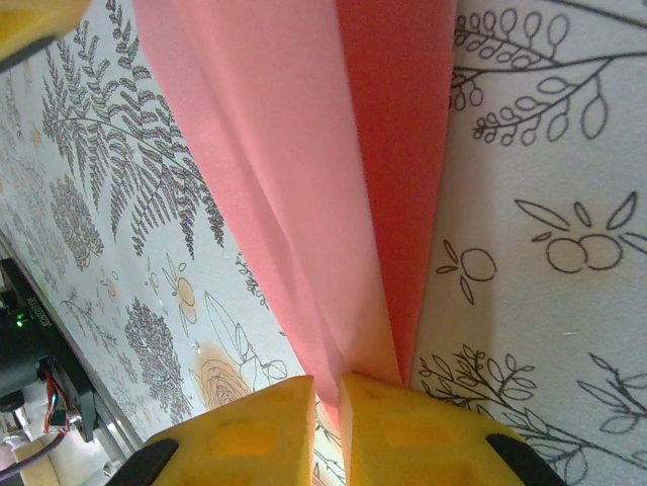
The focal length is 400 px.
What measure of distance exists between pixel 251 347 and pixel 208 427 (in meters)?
0.05

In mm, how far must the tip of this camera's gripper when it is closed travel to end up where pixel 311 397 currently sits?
14

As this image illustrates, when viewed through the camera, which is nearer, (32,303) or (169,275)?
(169,275)

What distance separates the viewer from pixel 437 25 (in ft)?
0.18

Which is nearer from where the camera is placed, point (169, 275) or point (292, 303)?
point (292, 303)

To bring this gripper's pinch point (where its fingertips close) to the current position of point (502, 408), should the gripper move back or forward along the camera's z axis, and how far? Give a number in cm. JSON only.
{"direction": "back", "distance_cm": 2.6}

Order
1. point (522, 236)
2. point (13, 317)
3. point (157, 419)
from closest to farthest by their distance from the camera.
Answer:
point (522, 236) → point (157, 419) → point (13, 317)

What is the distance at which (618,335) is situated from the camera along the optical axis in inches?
2.07

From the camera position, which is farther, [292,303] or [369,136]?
[292,303]

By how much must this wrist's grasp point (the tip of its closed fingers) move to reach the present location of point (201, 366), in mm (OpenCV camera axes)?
(-48, 10, 54)

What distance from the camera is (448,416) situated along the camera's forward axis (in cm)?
6.9

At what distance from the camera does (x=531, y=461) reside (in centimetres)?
5.6

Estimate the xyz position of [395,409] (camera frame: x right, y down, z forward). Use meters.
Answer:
(0.013, 0.031, 0.072)

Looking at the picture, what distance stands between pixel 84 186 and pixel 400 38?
0.17m

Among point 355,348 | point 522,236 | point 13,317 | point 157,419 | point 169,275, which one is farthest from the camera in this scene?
point 13,317

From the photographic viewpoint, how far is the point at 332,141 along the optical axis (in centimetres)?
7.3

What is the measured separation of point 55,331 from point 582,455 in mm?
375

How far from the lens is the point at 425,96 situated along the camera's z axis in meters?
0.06

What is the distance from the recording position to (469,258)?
2.53 inches

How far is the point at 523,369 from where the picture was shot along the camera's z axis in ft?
0.21

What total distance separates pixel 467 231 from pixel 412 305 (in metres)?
0.02

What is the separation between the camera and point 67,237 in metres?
0.23

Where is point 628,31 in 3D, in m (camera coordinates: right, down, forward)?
(0.034, -0.024, 0.044)

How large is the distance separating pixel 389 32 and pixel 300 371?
81 millimetres

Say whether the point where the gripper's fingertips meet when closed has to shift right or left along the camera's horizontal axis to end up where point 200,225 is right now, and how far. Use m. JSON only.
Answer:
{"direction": "left", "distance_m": 0.039}

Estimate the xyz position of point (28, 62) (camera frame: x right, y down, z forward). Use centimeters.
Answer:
(-14.4, -8.7, 18.9)
